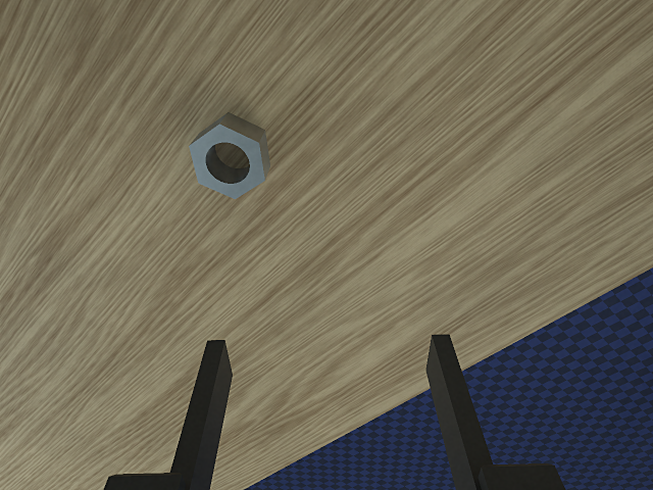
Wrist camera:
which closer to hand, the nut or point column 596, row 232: nut
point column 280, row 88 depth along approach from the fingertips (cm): 7
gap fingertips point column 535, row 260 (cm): 11
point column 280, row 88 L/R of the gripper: left
